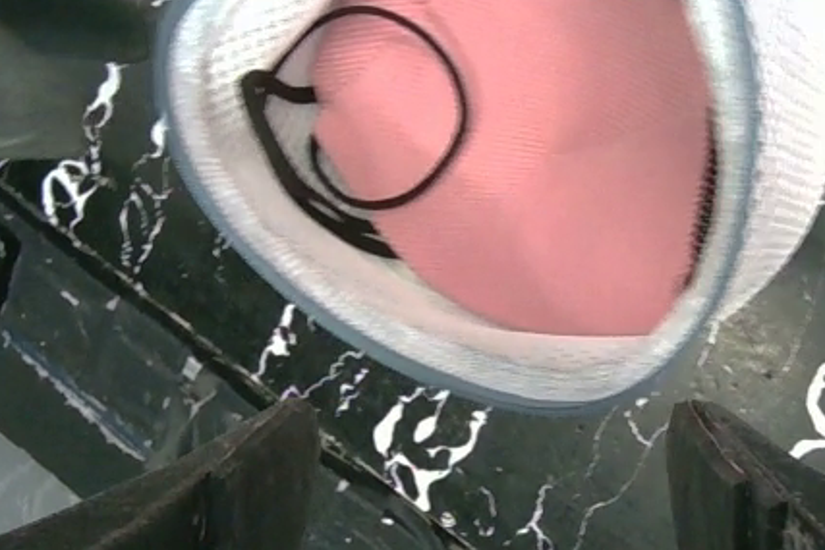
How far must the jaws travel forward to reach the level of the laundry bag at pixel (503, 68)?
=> Roughly 13.0 cm
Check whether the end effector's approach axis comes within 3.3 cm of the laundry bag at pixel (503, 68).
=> Yes
